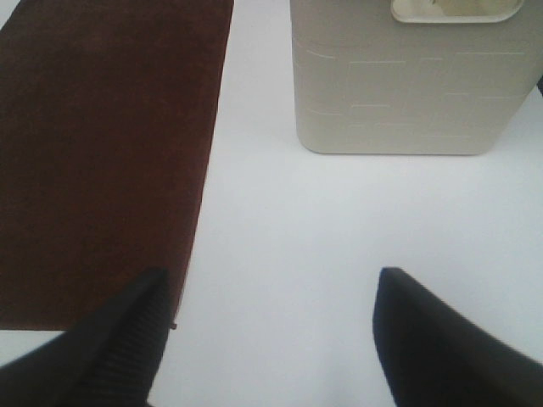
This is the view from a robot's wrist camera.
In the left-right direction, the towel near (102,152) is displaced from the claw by 18.2cm left.
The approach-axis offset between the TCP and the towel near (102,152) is 36.4cm.
